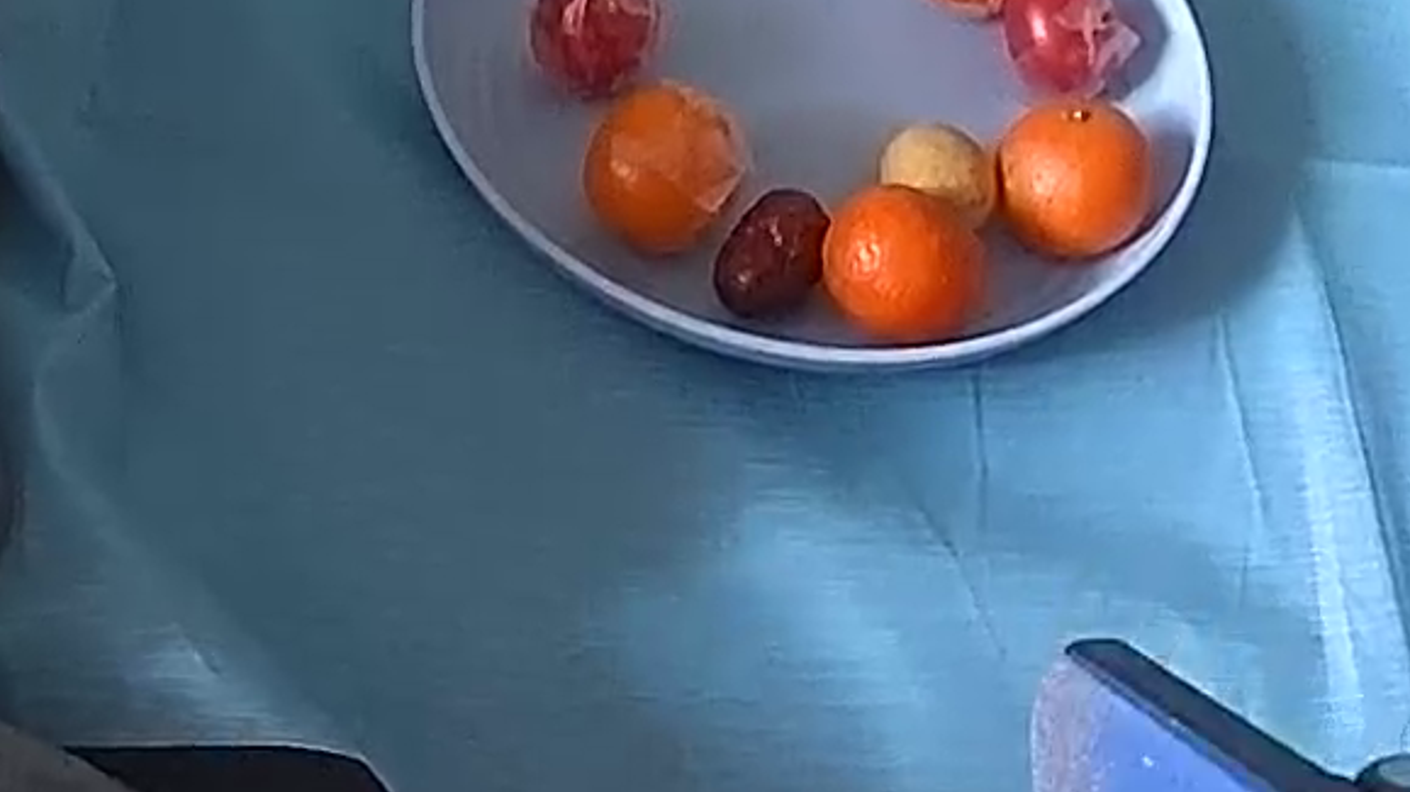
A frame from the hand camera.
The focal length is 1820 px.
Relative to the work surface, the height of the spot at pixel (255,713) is 3.9 centimeters.
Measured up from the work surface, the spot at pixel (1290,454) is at 0.0 centimeters.
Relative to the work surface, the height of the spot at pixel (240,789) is 2.1 centimeters.
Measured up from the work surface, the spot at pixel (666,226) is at 1.9 centimeters.
